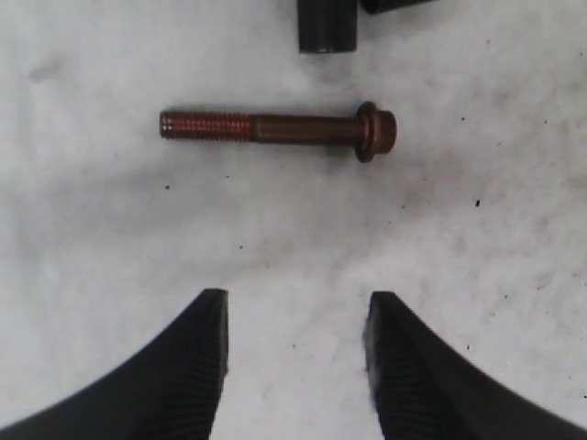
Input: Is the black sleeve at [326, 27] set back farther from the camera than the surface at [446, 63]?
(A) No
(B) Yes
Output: A
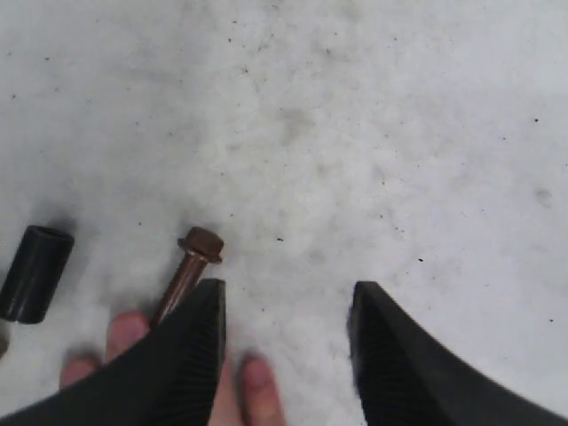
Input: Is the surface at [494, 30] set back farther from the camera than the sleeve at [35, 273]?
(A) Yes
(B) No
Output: A
